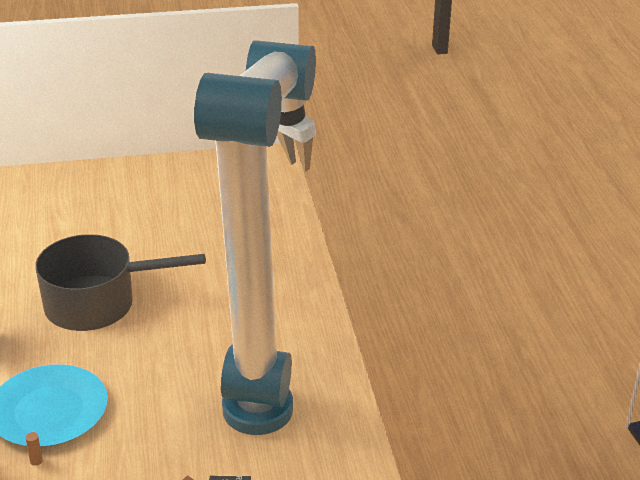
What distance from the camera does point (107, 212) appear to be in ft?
9.351

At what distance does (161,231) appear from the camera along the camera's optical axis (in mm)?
2786

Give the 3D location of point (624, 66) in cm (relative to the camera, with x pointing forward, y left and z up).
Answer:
(499.0, -131.1, 74.7)

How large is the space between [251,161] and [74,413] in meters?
0.729

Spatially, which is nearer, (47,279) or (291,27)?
(47,279)

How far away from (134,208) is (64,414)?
73.1 cm

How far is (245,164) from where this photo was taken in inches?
72.78

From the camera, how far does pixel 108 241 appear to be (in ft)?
8.433

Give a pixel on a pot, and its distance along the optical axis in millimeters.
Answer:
(90, 270), 2626 millimeters

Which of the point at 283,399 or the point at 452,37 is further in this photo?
the point at 452,37

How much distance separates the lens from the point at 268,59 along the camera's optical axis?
6.849ft

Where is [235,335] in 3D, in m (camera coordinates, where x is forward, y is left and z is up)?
(2.125, 0.155, -0.175)

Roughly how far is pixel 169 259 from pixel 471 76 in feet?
8.900

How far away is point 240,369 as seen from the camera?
7.141ft

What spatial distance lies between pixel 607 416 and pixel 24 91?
70.94 inches

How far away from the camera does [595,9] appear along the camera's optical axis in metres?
5.469

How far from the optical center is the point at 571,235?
155.68 inches
